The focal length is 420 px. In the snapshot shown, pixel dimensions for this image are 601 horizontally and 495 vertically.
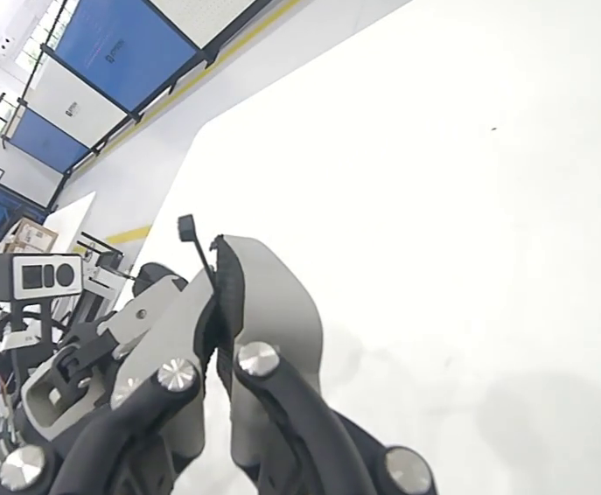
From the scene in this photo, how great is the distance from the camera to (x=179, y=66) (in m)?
2.980

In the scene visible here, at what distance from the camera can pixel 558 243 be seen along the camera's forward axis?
0.857 feet

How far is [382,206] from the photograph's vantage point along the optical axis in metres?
0.360

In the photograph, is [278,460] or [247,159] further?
[247,159]

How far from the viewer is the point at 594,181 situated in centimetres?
26.7

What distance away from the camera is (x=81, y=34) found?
9.231ft

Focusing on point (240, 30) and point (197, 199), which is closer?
point (197, 199)

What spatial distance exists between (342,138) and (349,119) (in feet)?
0.081

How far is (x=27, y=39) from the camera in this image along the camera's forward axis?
15.803 ft

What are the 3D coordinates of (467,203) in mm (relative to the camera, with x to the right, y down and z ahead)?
(114, -30, 312)

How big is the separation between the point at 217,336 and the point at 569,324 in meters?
0.206

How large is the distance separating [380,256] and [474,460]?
15.7 cm

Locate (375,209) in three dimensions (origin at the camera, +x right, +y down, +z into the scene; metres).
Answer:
(0.061, -0.032, 0.364)

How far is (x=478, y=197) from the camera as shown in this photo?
0.309m

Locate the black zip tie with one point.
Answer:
(186, 227)

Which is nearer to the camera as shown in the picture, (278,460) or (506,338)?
(278,460)

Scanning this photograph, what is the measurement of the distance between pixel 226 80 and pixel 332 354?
99.23 inches

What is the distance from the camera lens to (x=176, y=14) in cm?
263.5
